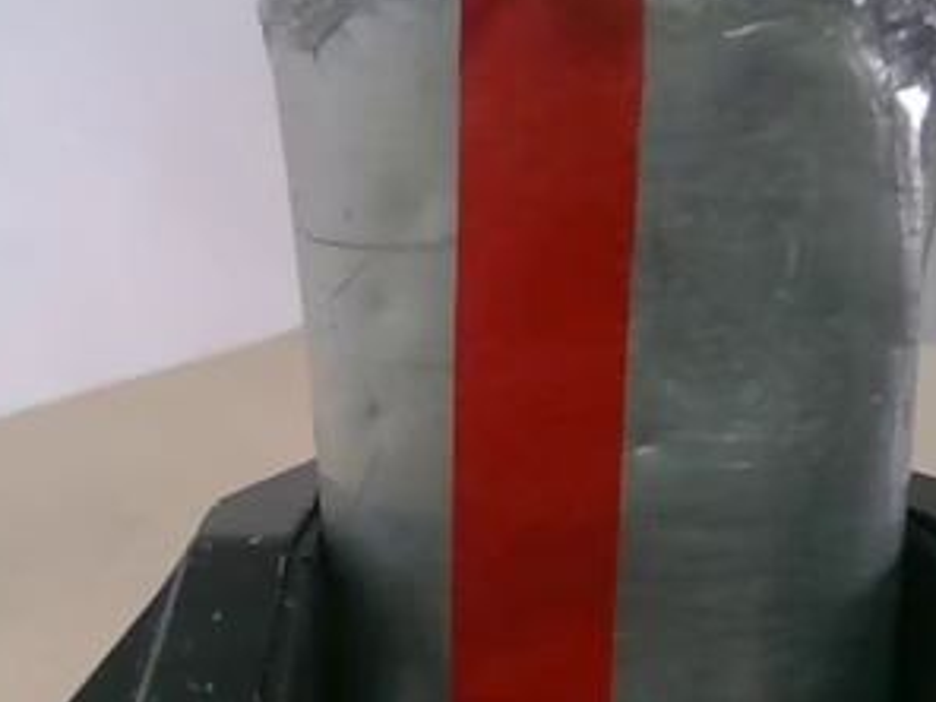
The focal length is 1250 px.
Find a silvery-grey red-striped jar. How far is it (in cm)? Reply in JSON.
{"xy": [615, 17], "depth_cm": 6.2}
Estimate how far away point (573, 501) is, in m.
0.07
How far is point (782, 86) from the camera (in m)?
0.06
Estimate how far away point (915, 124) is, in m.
0.07
